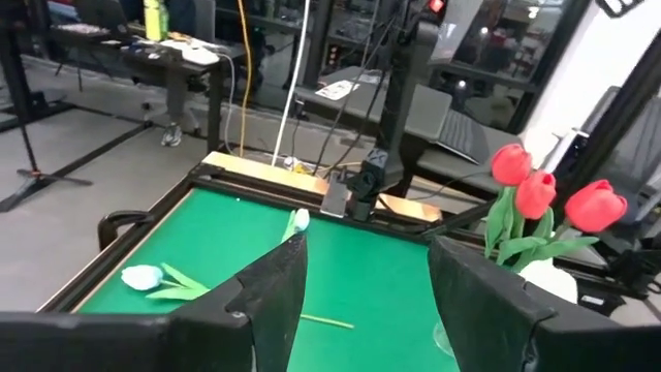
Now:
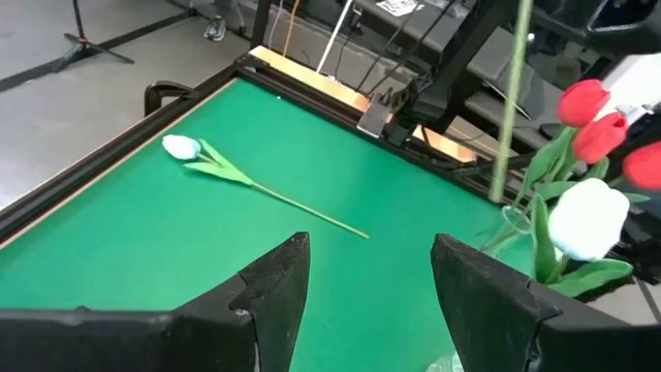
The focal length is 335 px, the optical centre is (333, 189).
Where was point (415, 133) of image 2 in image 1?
[377, 205]
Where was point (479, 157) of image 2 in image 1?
[444, 212]
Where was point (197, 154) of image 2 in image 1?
[160, 281]
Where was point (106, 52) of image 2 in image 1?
[62, 179]
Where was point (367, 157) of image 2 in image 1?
[335, 239]
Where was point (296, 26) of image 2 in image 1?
[249, 117]
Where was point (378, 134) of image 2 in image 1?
[342, 214]
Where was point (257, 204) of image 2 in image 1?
hidden
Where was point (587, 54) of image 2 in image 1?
[513, 91]
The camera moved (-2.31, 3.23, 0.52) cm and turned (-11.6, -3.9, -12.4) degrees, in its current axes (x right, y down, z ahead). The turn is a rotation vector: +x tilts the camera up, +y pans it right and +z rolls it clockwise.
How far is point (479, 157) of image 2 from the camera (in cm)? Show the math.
In image 1: (444, 212)
Lens distortion: small
Without the rotation = (444, 212) rotated by (11.6, 3.9, 12.4) degrees = (469, 171)
Shift in y = 171 - 157 = 14 px
Pixels from centre = 171 - 189 = -18 px
Depth = (focal length · move down - pixels from centre · move ahead) / shift = (335 · 3.23 - (-18) · 0.52) / 14 = (1082.05 - (-9.36)) / 14 = 1091.41 / 14 = 78.0 cm
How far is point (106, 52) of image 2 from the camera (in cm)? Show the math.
In image 1: (62, 179)
Lens distortion: small
Without the rotation = (62, 179) rotated by (11.6, 3.9, 12.4) degrees = (103, 57)
Shift in y = 57 - 52 = 5 px, too small to triangulate
Estimated depth ≈ 194.5 cm
